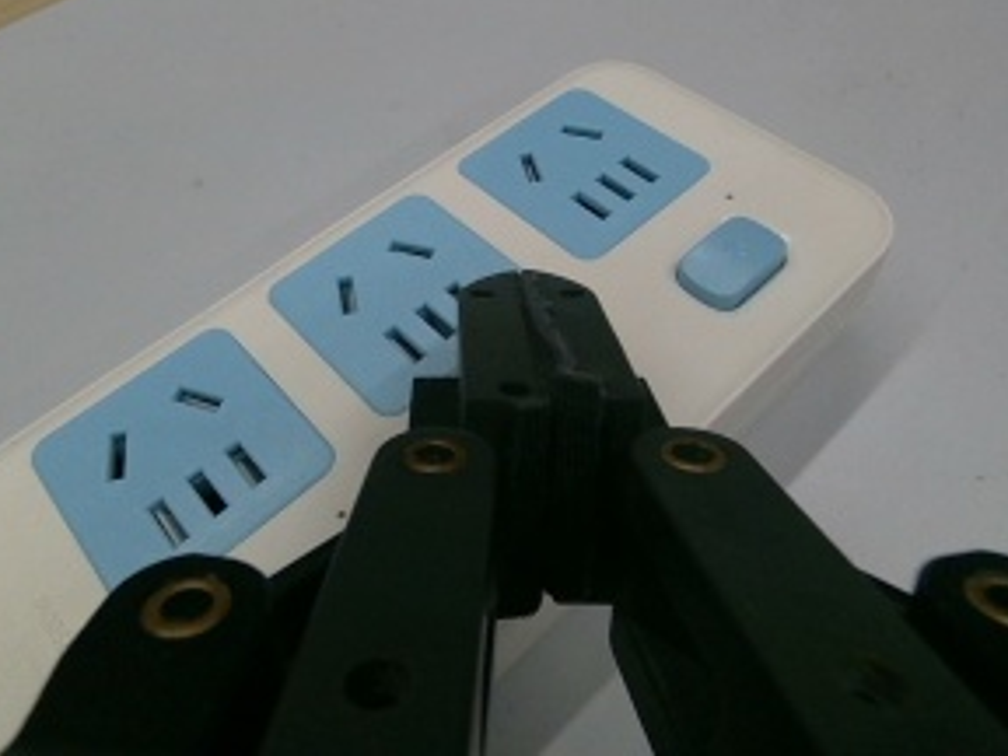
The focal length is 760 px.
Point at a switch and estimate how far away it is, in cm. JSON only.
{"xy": [733, 260], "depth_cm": 12.2}
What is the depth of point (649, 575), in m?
0.07
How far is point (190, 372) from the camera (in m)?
0.12
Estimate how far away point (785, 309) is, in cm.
11.8
